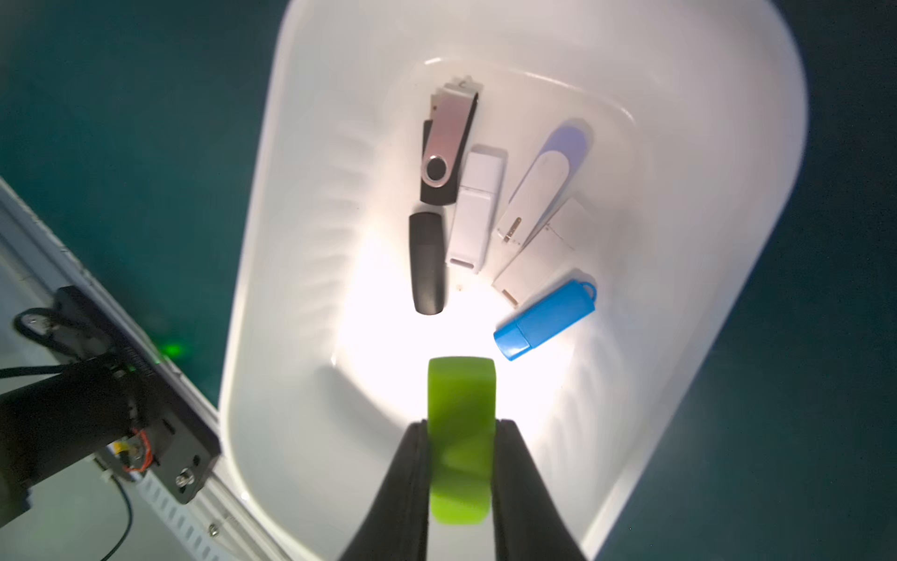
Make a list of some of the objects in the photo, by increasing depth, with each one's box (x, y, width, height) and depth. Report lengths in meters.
1. white usb stick: [495, 125, 94, 126]; 0.149 m
2. blue usb stick: [494, 280, 103, 80]; 0.153 m
3. white usb stick: [492, 198, 103, 109]; 0.157 m
4. white usb stick: [446, 151, 58, 122]; 0.161 m

